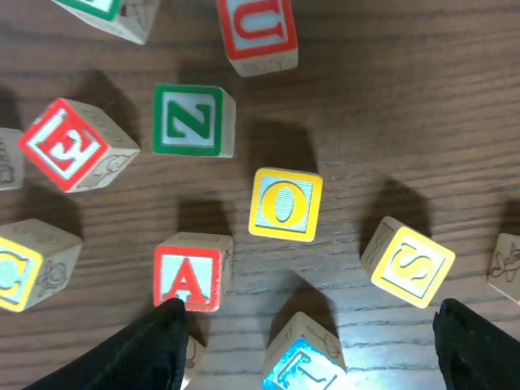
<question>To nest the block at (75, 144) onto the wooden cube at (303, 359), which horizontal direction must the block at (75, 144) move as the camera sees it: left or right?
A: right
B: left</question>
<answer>A</answer>
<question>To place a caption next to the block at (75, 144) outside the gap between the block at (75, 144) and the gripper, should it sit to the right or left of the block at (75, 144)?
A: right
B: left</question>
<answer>B</answer>
